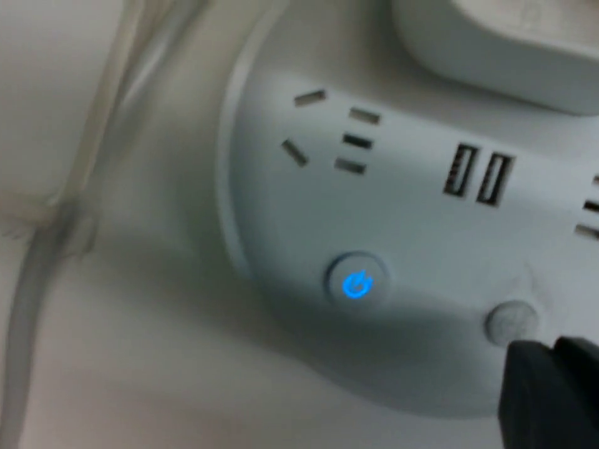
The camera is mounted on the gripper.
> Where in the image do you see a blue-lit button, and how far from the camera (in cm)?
[357, 283], 16.0 centimetres
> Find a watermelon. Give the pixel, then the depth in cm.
Not in view.
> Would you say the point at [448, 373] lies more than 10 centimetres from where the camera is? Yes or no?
Yes.
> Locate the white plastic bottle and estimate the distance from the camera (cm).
Not in this picture.
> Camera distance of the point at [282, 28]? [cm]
Around 15.6 centimetres.
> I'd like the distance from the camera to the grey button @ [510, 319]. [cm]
Around 16.0 centimetres.
